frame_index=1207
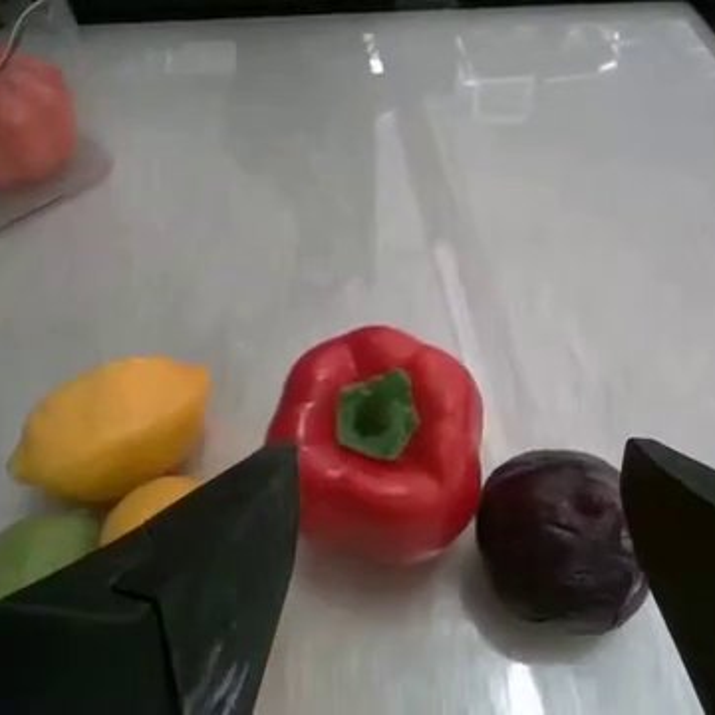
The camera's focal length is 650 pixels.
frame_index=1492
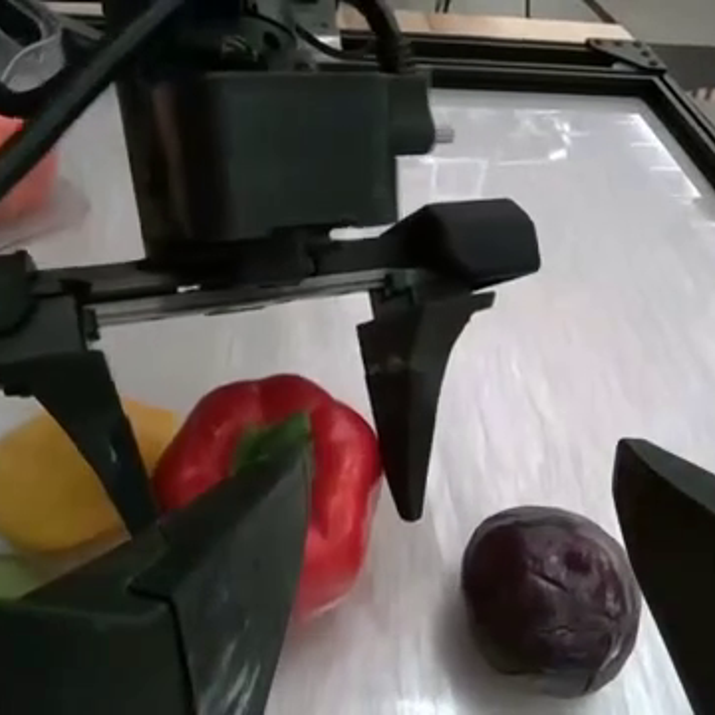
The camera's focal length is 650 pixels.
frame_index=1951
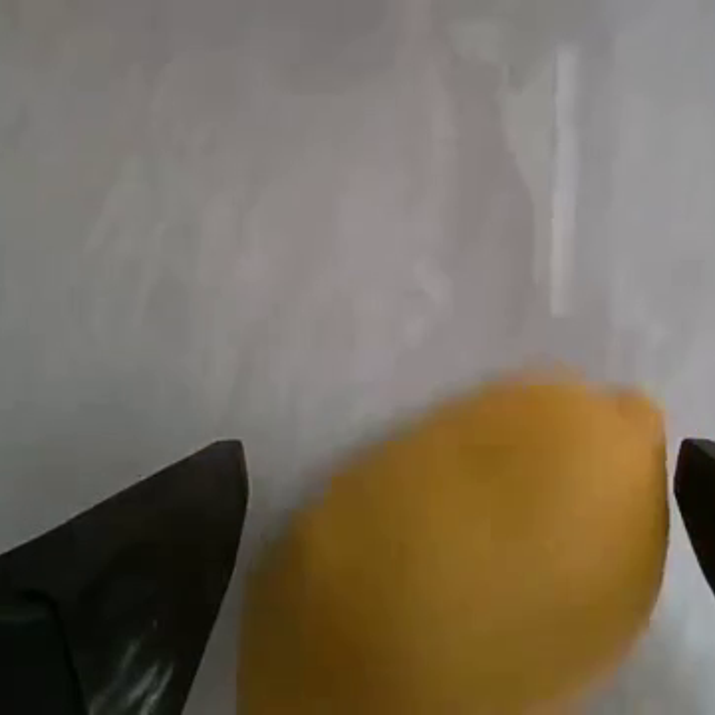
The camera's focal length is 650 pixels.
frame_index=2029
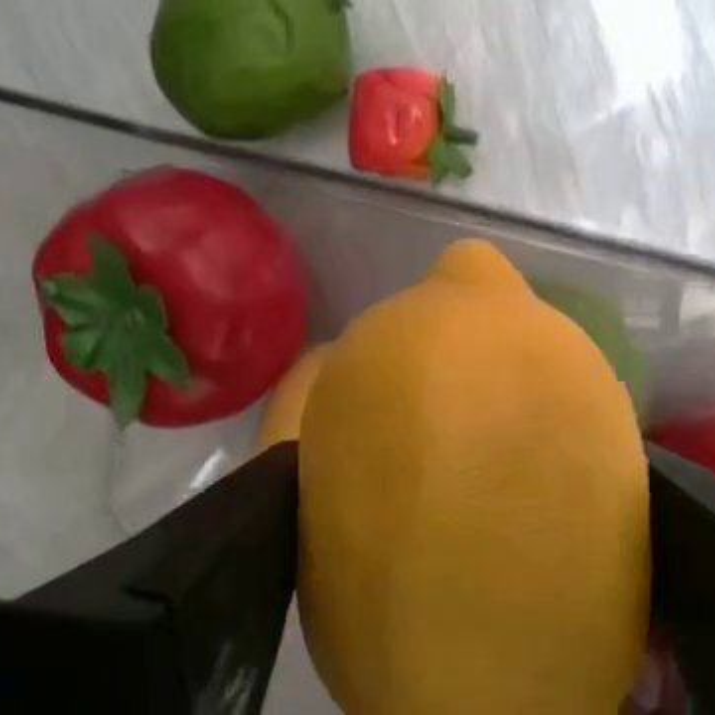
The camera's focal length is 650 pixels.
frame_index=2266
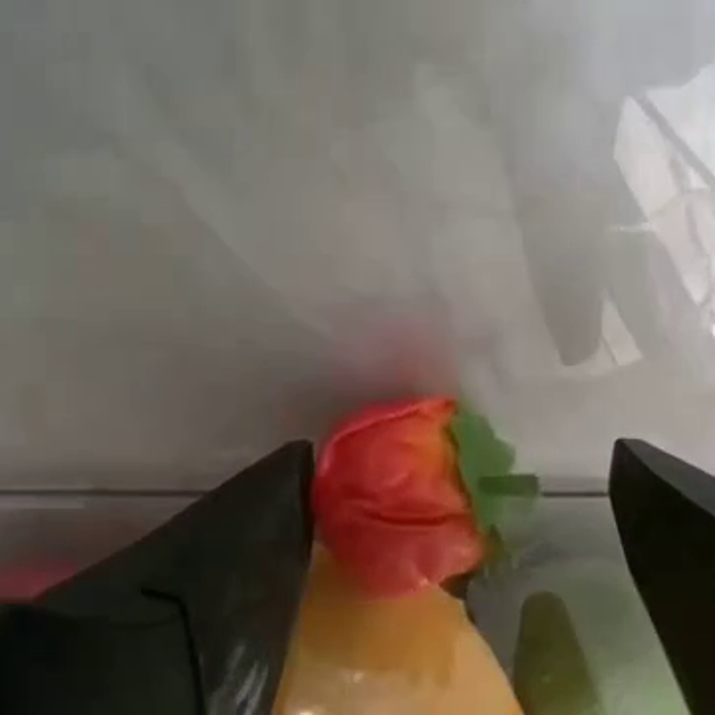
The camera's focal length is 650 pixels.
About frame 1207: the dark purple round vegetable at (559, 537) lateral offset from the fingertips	Right by 38 millimeters.
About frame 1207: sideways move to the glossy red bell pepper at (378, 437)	Left by 19 millimeters.
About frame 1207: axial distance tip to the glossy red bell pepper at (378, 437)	88 millimeters.
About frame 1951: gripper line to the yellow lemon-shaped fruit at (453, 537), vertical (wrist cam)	Down by 8 millimeters.
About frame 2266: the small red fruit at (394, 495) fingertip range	19 millimeters.
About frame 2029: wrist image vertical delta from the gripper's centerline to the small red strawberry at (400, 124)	Up by 55 millimeters.
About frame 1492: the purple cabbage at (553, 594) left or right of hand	Right.
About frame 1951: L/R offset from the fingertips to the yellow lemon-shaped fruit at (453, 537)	Left by 3 millimeters.
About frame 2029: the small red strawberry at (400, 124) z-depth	164 millimeters.
